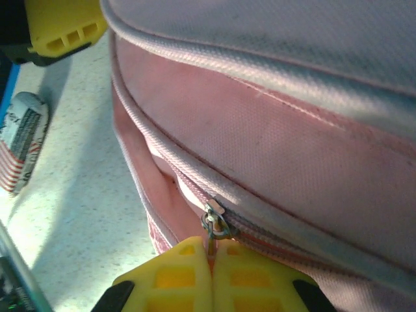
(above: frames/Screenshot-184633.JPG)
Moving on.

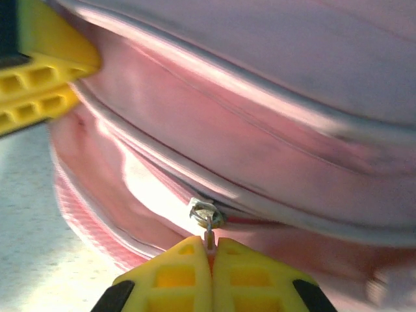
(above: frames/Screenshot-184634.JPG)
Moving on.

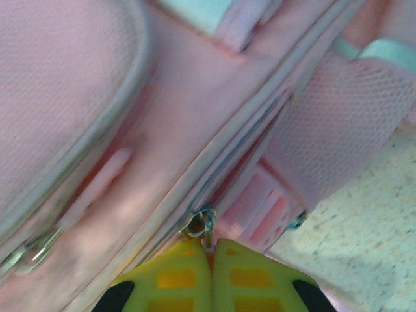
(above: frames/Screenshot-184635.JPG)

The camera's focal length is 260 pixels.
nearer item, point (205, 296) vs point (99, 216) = point (205, 296)
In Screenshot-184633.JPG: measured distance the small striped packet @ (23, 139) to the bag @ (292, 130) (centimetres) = 38.5
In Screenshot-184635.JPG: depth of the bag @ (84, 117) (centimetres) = 8.4
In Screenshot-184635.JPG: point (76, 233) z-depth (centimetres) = 8.9
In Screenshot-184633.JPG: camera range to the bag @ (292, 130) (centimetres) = 7.6
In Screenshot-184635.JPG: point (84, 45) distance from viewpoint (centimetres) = 9.1
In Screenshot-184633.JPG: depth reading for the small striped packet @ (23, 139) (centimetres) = 34.2
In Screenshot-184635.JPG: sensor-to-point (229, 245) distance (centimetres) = 8.4
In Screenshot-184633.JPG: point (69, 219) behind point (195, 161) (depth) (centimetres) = 22.1
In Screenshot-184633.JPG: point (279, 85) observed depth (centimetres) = 6.0
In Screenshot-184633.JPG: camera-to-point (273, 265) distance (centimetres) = 7.0
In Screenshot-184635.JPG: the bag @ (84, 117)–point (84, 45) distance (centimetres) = 2.8
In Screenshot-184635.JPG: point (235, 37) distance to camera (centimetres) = 9.5
